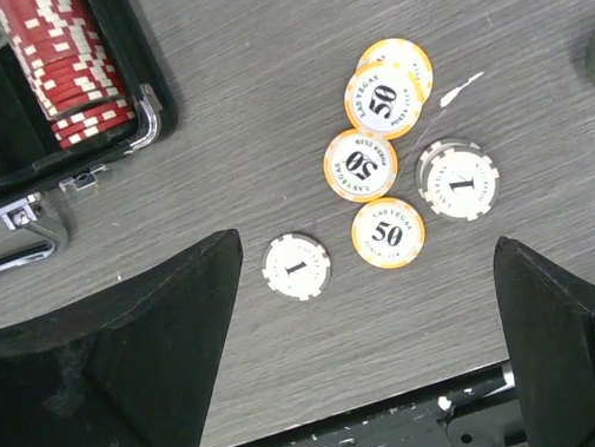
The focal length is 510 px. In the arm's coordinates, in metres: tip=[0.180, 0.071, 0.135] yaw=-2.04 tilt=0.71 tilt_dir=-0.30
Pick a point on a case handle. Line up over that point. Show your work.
Case handle: pixel (22, 216)
Going straight down, the gripper lands at: (403, 179)
Gap right in the picture ≈ -0.199 m
Gap up in the picture ≈ -0.020 m
Picture right, in the arm's axes = (cos(yaw), sin(yaw)) = (cos(-2.04), sin(-2.04)) = (-0.452, -0.892)
Picture up, in the arm's axes = (-sin(yaw), cos(yaw)) = (0.892, -0.452)
Move = gap right × picture right + gap up × picture up = -0.199 × (-0.452, -0.892) + (-0.020) × (0.892, -0.452) = (0.072, 0.187) m
Target = tip + move = (0.180, 0.071) + (0.072, 0.187) = (0.252, 0.258) m
Distance to move = √(0.072² + 0.187²) = 0.200 m
Lined up before moving (within 0.02 m)? 0.200 ≥ 0.02, so no
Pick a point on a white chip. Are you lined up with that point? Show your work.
White chip: pixel (296, 260)
Going straight down, the gripper lands at: (403, 179)
Gap right in the picture ≈ -0.059 m
Gap up in the picture ≈ -0.048 m
Picture right, in the arm's axes = (cos(yaw), sin(yaw)) = (cos(-2.04), sin(-2.04)) = (-0.452, -0.892)
Picture up, in the arm's axes = (-sin(yaw), cos(yaw)) = (0.892, -0.452)
Move = gap right × picture right + gap up × picture up = -0.059 × (-0.452, -0.892) + (-0.048) × (0.892, -0.452) = (-0.016, 0.074) m
Target = tip + move = (0.180, 0.071) + (-0.016, 0.074) = (0.164, 0.145) m
Distance to move = √((-0.016)² + 0.074²) = 0.076 m
Lined up (within 0.02 m)? 0.076 ≥ 0.02, so no
